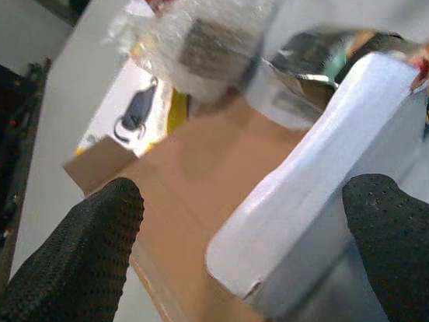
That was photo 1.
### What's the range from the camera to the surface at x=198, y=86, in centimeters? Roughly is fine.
20 cm.

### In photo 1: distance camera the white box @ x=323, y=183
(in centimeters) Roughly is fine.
10 cm.

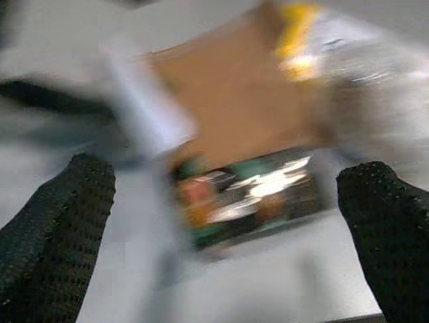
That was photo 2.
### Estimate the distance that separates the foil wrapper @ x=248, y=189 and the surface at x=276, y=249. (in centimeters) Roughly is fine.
4 cm.

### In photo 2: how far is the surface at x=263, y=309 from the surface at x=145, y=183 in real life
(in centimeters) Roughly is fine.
10 cm.

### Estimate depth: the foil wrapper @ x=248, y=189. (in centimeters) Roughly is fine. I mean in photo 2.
18 cm.

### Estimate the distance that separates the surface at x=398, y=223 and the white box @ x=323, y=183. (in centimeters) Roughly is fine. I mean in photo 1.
3 cm.

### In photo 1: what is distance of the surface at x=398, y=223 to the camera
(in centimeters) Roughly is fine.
7 cm.

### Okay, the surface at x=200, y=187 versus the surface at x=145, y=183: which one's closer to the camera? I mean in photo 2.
The surface at x=200, y=187.

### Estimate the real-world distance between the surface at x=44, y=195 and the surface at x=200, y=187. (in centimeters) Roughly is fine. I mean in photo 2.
11 cm.

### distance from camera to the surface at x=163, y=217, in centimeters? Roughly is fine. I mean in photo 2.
20 cm.

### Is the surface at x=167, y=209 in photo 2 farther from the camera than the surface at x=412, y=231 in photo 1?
Yes.

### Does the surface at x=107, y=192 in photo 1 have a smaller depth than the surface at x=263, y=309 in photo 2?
Yes.

